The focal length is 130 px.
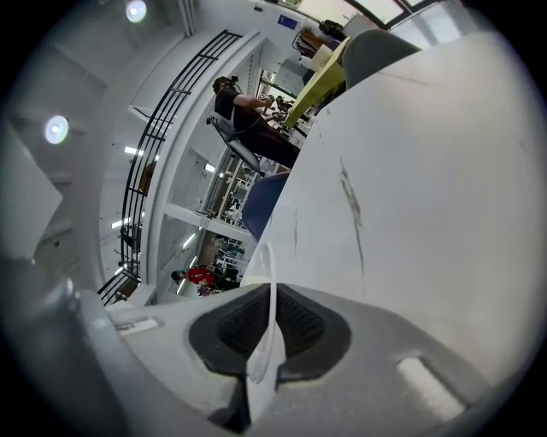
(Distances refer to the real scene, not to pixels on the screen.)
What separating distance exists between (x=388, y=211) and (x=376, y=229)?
0.020m

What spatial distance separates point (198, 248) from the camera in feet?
14.484

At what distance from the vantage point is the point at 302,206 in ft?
0.799

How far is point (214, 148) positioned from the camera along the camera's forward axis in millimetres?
3793

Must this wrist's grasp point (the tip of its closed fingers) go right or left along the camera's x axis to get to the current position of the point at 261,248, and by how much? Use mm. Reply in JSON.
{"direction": "left", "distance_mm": 34}

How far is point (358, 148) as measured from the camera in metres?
0.151

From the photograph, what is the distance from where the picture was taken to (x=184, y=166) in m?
2.573

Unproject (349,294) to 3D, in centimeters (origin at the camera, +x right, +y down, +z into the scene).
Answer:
(7.0, 6.9, 10.1)

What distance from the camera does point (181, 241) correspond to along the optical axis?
409.1 centimetres

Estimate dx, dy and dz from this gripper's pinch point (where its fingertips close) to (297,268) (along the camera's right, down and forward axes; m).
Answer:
(0.041, 0.023, 0.085)

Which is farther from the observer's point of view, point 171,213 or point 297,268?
point 171,213

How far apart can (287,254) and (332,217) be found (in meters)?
0.110

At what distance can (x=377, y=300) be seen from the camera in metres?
0.076

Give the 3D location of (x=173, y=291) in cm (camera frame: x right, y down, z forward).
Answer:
(-370.3, 262.0, 362.9)

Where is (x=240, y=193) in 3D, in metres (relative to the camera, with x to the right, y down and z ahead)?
(-0.758, -0.578, 2.768)

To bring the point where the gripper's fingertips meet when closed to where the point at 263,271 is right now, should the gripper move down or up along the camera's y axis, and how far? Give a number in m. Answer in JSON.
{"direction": "down", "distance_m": 0.075}

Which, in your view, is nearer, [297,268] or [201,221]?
[297,268]

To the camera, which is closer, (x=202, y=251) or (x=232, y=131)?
(x=232, y=131)

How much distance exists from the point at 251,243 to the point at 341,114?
282.0 cm

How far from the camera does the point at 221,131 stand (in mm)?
1056

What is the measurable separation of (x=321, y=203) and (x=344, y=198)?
45 millimetres

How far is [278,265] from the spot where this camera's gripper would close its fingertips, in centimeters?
14.9

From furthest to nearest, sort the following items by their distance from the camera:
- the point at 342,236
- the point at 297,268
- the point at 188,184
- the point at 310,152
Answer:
the point at 188,184 → the point at 310,152 → the point at 297,268 → the point at 342,236

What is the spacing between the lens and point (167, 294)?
11.123 ft

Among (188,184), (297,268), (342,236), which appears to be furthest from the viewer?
(188,184)

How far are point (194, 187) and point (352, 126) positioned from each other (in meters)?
4.568

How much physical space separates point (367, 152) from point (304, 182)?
0.148 metres
